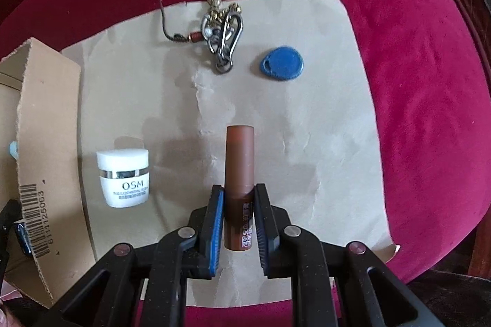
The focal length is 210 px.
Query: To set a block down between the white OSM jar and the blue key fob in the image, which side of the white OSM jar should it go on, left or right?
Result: Right
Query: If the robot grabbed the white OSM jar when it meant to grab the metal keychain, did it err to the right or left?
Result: Left
